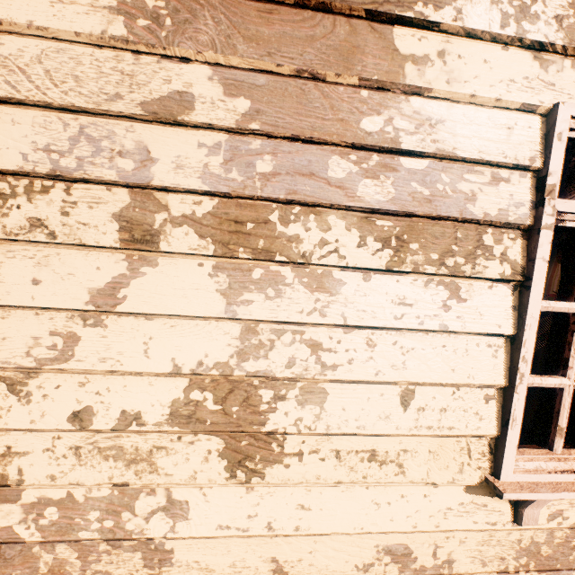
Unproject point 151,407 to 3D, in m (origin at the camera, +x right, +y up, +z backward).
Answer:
(-0.49, -0.43, -1.03)

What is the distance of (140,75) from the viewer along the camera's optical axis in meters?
0.92

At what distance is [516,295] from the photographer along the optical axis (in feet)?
3.75

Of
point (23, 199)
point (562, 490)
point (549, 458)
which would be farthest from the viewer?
point (549, 458)

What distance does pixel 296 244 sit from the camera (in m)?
1.02

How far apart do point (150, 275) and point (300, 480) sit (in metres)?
0.95

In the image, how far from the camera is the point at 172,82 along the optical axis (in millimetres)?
931

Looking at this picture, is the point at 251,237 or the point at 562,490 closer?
the point at 251,237

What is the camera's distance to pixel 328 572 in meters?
1.17

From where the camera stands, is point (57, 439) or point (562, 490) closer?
point (57, 439)

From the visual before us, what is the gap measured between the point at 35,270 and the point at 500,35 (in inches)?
70.6

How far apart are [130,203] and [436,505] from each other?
1664 mm

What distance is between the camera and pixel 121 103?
3.00ft

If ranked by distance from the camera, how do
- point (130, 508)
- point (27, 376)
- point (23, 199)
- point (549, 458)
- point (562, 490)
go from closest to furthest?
point (23, 199), point (27, 376), point (130, 508), point (562, 490), point (549, 458)

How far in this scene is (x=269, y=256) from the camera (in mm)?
1010

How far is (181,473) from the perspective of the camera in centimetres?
106

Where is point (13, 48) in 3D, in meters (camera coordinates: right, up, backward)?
(-0.84, 0.73, -0.88)

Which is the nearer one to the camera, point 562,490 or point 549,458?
point 562,490

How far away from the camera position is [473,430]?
3.83 feet

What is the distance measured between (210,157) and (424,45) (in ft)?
2.77

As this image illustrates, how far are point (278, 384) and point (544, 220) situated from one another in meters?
1.16

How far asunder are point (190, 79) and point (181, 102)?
85 millimetres

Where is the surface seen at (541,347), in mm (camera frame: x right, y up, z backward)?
(1184, -279, -1341)
